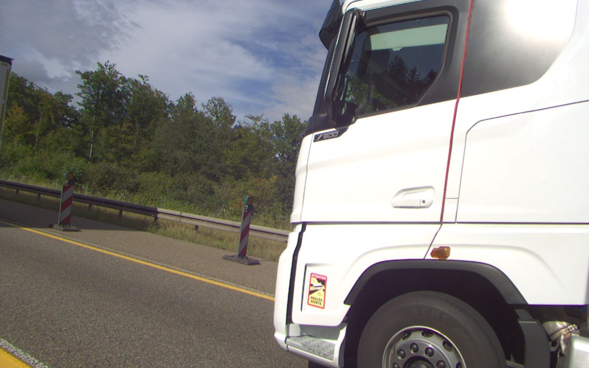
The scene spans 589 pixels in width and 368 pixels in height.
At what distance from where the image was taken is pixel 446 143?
2737mm

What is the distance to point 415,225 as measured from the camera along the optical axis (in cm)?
283

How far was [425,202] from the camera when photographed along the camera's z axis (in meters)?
2.80

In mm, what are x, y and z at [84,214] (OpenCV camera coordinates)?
(-7733, 1107, 15612)

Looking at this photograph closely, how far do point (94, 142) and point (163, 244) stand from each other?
8001cm

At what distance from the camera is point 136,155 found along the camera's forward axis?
7474 cm

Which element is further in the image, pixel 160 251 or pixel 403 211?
pixel 160 251

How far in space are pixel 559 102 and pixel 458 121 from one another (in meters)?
0.58

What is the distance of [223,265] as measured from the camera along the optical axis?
888 cm

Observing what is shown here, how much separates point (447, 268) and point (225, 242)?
10.00 meters

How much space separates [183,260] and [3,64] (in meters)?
6.35

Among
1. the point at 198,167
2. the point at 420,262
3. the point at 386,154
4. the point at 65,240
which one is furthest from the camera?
the point at 198,167

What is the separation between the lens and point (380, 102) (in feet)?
9.85

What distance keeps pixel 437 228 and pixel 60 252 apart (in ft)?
24.7

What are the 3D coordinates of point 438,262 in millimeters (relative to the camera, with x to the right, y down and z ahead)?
(962, 504, 2687)

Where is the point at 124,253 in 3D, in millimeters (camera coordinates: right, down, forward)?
(-3569, 1411, 8840)

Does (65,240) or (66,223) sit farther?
(66,223)

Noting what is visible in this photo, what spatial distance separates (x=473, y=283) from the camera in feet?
9.98

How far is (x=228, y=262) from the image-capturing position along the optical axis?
926 cm

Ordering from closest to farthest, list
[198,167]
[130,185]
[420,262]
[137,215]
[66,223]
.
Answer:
1. [420,262]
2. [66,223]
3. [137,215]
4. [130,185]
5. [198,167]

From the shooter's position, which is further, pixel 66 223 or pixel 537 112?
pixel 66 223

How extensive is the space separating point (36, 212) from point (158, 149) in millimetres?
63971

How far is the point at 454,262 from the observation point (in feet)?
8.59
